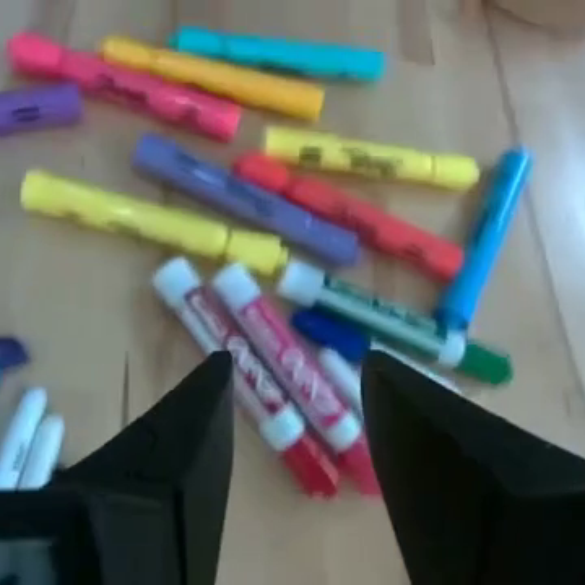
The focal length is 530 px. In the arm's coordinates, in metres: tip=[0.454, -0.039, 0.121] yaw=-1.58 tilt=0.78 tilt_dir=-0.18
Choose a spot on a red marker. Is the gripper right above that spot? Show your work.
Red marker: at (398, 238)
Spot straight below the gripper: (232, 454)
Gap right in the image ≈ 0.079 m
Gap up in the image ≈ 0.103 m
Image right, in the arm's axes = (cos(yaw), sin(yaw)) = (cos(-1.58), sin(-1.58)) = (-0.009, -1.000)
Image up, in the arm's axes = (-sin(yaw), cos(yaw)) = (1.000, -0.009)
Move = gap right × image right + gap up × image up = 0.079 × (-0.009, -1.000) + 0.103 × (1.000, -0.009) = (0.102, -0.080) m
Goal = tip + move = (0.454, -0.039) + (0.102, -0.080) = (0.556, -0.119) m
Distance to move = √(0.102² + (-0.080)²) = 0.130 m
Lined up (within 0.02 m)? 0.130 ≥ 0.02, so no
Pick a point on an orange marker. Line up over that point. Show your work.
Orange marker: at (262, 90)
Spot straight below the gripper: (232, 454)
Gap right in the image ≈ 0.009 m
Gap up in the image ≈ 0.182 m
Image right, in the arm's axes = (cos(yaw), sin(yaw)) = (cos(-1.58), sin(-1.58)) = (-0.009, -1.000)
Image up, in the arm's axes = (-sin(yaw), cos(yaw)) = (1.000, -0.009)
Move = gap right × image right + gap up × image up = 0.009 × (-0.009, -1.000) + 0.182 × (1.000, -0.009) = (0.182, -0.011) m
Goal = tip + move = (0.454, -0.039) + (0.182, -0.011) = (0.636, -0.050) m
Distance to move = √(0.182² + (-0.011)²) = 0.182 m
Already lined up (within 0.02 m)? 0.182 ≥ 0.02, so no
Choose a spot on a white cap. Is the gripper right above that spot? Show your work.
White cap: at (301, 283)
Spot straight below the gripper: (232, 454)
Gap right in the image ≈ 0.028 m
Gap up in the image ≈ 0.074 m
Image right, in the arm's axes = (cos(yaw), sin(yaw)) = (cos(-1.58), sin(-1.58)) = (-0.009, -1.000)
Image up, in the arm's axes = (-sin(yaw), cos(yaw)) = (1.000, -0.009)
Move = gap right × image right + gap up × image up = 0.028 × (-0.009, -1.000) + 0.074 × (1.000, -0.009) = (0.074, -0.029) m
Goal = tip + move = (0.454, -0.039) + (0.074, -0.029) = (0.528, -0.068) m
Distance to move = √(0.074² + (-0.029)²) = 0.079 m
Lined up (within 0.02 m)? 0.079 ≥ 0.02, so no
